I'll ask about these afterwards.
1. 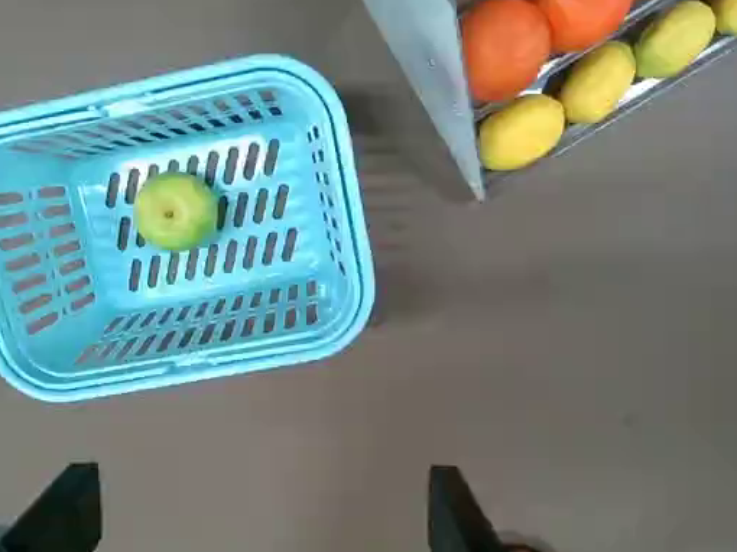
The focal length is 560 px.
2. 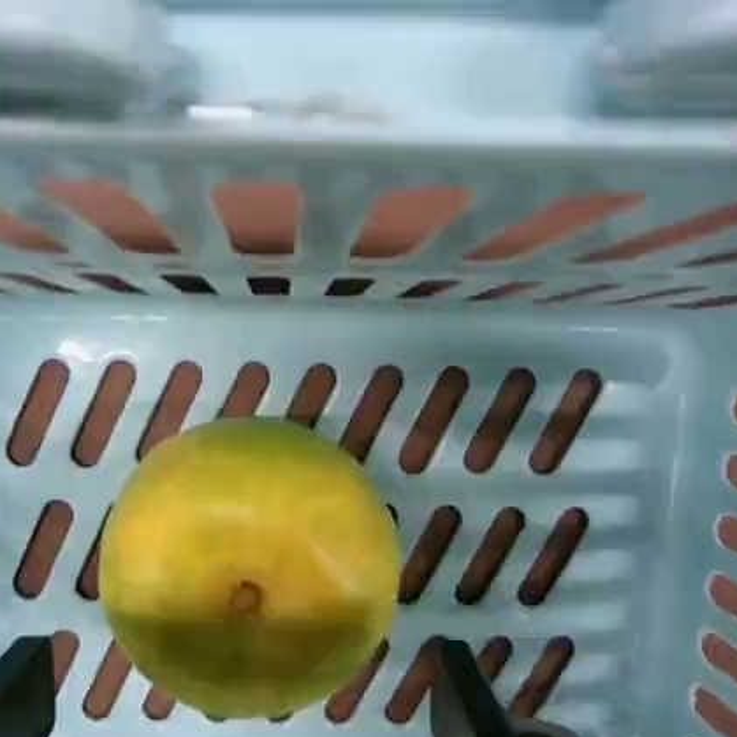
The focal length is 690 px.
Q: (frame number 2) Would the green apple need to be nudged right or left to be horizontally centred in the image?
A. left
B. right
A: B
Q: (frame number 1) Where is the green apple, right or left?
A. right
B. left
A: B
